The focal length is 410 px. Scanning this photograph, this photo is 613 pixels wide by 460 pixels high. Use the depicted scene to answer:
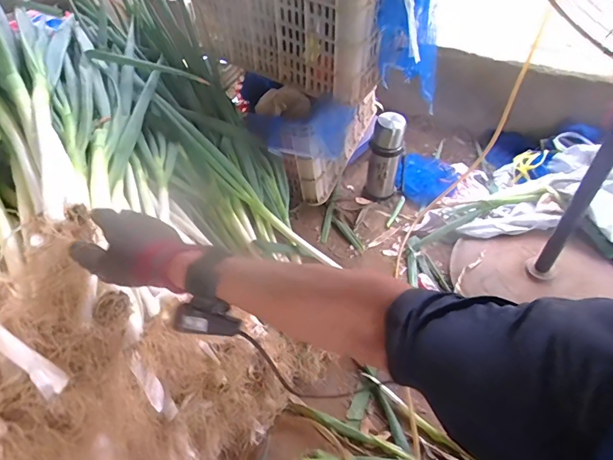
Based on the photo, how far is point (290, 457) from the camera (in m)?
0.890

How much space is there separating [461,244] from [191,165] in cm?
77.6

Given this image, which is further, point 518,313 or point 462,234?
point 462,234

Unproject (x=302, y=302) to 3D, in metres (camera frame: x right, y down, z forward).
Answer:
(-0.003, 0.067, 0.385)

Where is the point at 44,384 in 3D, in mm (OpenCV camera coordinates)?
(-273, 161, 431)

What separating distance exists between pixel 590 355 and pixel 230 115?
0.981 m

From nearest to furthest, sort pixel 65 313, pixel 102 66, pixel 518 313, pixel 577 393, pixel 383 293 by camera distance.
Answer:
pixel 577 393
pixel 518 313
pixel 383 293
pixel 65 313
pixel 102 66

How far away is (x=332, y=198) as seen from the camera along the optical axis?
134.9 cm

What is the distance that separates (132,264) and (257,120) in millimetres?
719

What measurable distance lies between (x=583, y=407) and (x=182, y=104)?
105.6 centimetres

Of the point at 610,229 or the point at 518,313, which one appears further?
the point at 610,229

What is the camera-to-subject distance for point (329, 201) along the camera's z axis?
1.339 metres

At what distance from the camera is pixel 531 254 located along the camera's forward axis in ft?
3.730

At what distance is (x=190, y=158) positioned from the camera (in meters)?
1.029

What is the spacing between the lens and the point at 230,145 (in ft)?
3.358

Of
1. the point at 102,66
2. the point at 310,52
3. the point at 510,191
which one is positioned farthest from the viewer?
the point at 510,191

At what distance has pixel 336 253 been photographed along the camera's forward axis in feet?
4.003

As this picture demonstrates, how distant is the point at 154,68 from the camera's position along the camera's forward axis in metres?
0.991

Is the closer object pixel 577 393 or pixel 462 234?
pixel 577 393

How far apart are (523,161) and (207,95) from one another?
98.8cm

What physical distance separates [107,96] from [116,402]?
624 millimetres

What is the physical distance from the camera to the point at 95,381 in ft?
1.606

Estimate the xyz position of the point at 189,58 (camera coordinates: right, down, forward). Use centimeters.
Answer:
(-30.5, -44.8, 107.9)
